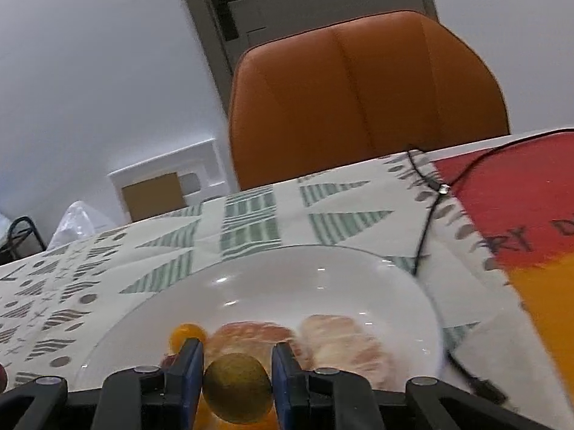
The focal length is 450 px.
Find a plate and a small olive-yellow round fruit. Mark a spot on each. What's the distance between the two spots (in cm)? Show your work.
Plate: at (288, 266), depth ≈ 29.9 cm
Small olive-yellow round fruit: at (238, 389), depth ≈ 11.6 cm
Offset across the image ≈ 4.0 cm
Depth offset = 29.9 − 11.6 = 18.3 cm
Distance = √(offset across the image² + depth offset²) = √(4.0² + 18.3²) = 18.7 cm
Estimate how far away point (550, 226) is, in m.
0.296
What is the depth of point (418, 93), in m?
0.705
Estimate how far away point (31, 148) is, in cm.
177.8
